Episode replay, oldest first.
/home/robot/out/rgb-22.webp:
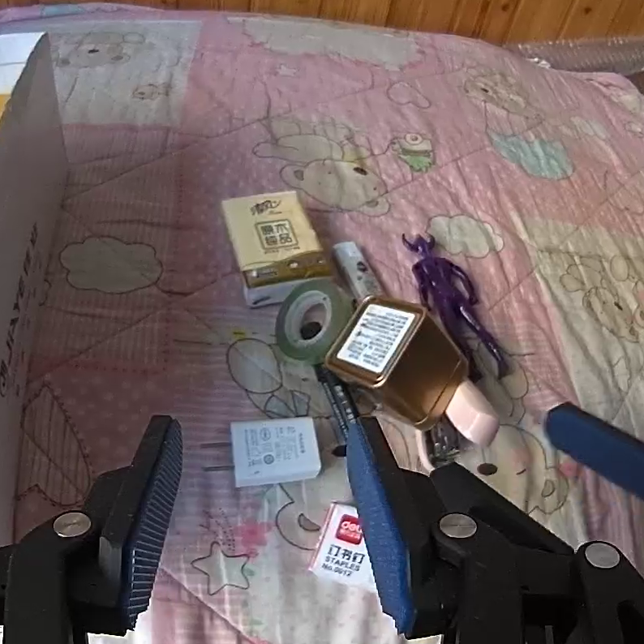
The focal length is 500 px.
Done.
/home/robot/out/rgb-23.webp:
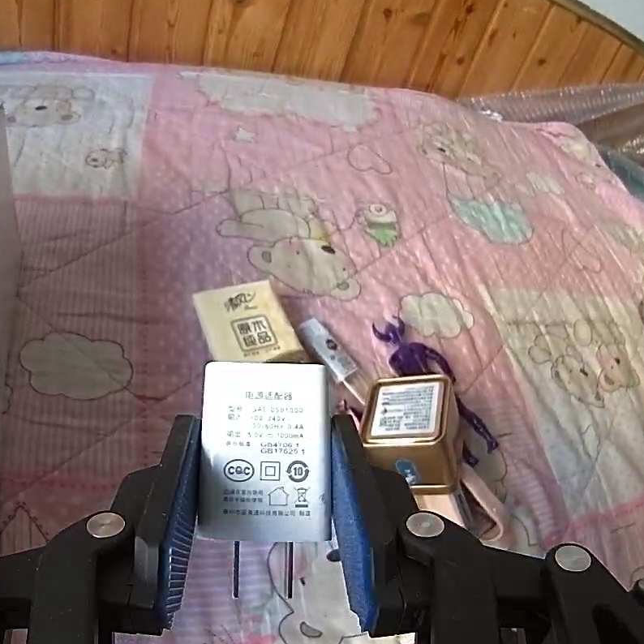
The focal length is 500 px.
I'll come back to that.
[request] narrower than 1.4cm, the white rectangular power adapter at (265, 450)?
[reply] nope
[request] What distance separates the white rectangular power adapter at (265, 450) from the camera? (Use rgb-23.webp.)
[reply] approximately 10.9cm
